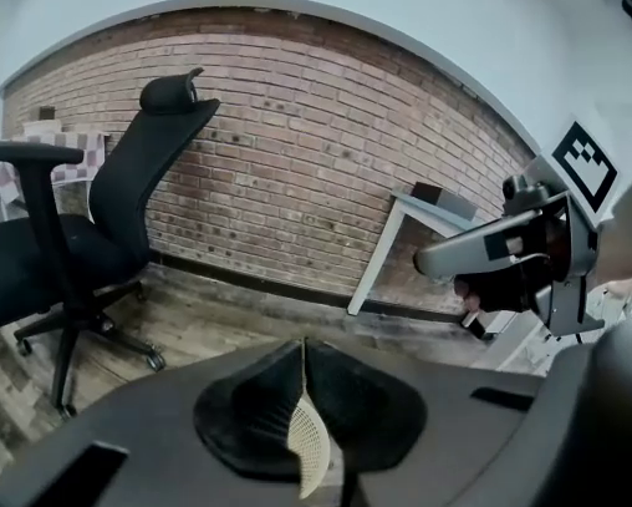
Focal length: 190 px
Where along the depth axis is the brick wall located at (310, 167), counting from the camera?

About 0.809m.

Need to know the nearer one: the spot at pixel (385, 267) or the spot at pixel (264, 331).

the spot at pixel (264, 331)

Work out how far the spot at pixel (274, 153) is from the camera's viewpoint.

Depth: 0.768m.

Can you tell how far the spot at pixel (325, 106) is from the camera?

It's roughly 0.693m from the lens.

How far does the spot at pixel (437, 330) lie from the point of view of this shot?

I'd say 1.234m.

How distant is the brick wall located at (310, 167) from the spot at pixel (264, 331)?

Around 0.800m, point to point.

